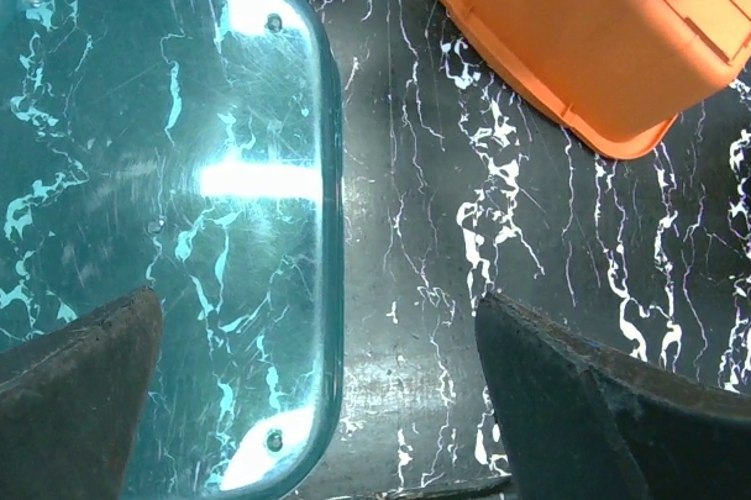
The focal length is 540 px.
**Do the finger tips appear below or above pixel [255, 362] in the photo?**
In the photo, the finger tips are above pixel [255, 362].

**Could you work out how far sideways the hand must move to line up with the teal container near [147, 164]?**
The left/right gap between the gripper fingers and the teal container near [147, 164] measures 0.120 m to the left.

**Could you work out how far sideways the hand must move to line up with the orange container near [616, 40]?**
The left/right gap between the gripper fingers and the orange container near [616, 40] measures 0.201 m to the right.

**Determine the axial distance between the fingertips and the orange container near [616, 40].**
Counting only the direction the gripper points, the orange container near [616, 40] is ahead of the jaw tips by 0.251 m.

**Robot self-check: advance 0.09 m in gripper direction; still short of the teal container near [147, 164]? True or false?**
true

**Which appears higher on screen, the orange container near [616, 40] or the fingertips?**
The orange container near [616, 40] is higher in the picture.

